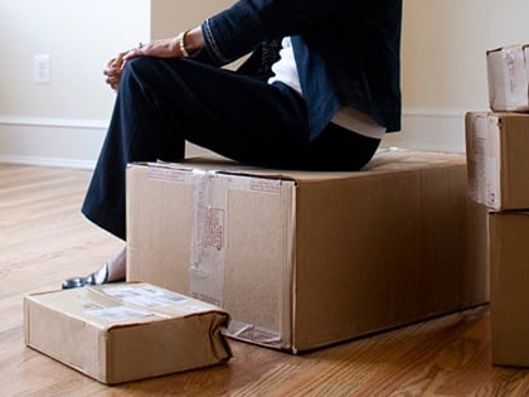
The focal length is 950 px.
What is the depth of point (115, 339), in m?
1.41
